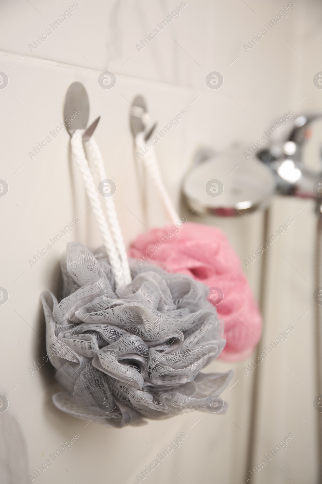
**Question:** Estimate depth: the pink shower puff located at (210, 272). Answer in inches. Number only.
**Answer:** 13.7

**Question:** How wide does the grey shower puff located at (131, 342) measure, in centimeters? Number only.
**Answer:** 11.9

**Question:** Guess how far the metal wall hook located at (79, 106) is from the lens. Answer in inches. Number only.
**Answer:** 11.6

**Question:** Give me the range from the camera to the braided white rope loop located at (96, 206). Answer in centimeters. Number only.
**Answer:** 29.5

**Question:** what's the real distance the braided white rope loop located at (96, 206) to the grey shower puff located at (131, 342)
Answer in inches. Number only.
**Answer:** 3.4

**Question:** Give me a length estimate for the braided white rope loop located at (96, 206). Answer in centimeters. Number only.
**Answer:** 9.6

